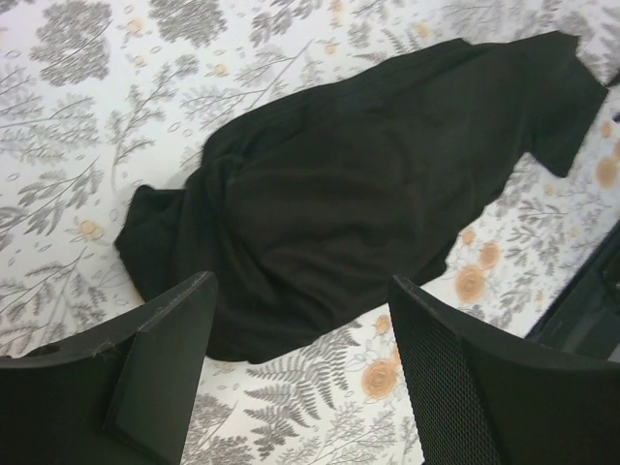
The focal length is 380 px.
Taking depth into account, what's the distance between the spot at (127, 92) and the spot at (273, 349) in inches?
9.2 in

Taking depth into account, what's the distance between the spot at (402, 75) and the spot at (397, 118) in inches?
3.3 in

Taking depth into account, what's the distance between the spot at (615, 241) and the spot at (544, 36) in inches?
11.2 in

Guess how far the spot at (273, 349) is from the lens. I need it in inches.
11.6 in

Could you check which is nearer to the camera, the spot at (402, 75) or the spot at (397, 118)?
the spot at (397, 118)

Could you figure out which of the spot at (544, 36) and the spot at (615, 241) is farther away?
the spot at (615, 241)

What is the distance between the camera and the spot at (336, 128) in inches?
12.0 in

